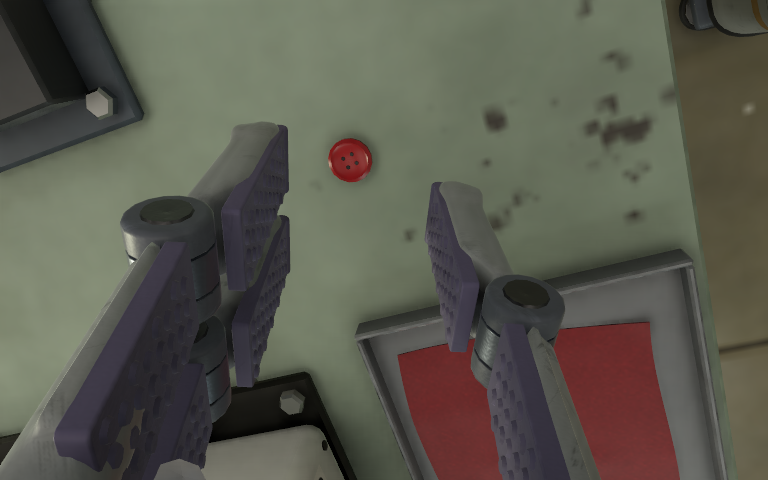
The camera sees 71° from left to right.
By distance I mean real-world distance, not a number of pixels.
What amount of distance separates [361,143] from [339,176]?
1.6 cm

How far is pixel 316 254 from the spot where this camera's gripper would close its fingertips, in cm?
10.7

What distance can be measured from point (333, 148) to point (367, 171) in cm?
1.6

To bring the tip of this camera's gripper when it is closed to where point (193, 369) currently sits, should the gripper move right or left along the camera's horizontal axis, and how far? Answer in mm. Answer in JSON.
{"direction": "left", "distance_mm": 28}

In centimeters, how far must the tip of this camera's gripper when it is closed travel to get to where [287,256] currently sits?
2.6

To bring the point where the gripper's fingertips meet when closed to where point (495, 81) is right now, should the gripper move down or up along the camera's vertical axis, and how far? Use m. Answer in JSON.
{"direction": "up", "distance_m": 0.059}

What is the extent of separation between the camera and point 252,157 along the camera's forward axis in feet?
0.375

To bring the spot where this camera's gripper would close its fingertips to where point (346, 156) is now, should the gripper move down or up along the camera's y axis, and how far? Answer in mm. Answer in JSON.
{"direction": "up", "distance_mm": 34}

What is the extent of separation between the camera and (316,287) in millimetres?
244

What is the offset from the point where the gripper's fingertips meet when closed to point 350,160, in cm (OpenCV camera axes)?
(-0.7, -3.2, 8.3)

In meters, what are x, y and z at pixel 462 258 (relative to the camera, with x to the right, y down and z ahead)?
(0.016, 0.004, 0.112)

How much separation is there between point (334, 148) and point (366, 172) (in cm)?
1.6

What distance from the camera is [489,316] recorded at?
0.325 ft

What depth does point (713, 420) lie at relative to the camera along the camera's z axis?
0.228 meters

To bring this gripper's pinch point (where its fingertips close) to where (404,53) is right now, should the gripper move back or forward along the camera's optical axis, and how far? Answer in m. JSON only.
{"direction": "forward", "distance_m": 0.068}

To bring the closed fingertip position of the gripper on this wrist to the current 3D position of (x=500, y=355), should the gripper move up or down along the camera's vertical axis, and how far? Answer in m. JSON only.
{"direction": "down", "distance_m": 0.020}

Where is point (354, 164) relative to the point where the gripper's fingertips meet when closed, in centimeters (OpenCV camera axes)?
(-0.5, -3.0, 8.4)

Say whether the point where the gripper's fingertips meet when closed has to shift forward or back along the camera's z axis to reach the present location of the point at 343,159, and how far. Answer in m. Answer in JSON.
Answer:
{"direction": "forward", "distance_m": 0.083}

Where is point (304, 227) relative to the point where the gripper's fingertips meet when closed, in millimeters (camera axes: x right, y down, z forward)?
(-28, -5, 100)

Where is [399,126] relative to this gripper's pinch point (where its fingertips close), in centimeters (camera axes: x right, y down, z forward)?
(1.3, -4.5, 7.8)
